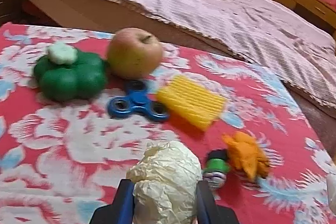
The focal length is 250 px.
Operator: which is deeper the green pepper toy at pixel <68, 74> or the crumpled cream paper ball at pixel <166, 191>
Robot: the green pepper toy
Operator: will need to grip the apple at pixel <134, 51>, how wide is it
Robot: 6.8 centimeters
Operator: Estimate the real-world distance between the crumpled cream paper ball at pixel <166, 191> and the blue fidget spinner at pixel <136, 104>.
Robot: 18.4 centimeters
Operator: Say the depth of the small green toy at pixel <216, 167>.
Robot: 23.6 centimeters
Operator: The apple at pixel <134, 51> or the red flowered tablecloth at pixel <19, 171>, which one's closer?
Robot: the red flowered tablecloth
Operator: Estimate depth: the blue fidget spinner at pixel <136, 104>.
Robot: 28.0 centimeters
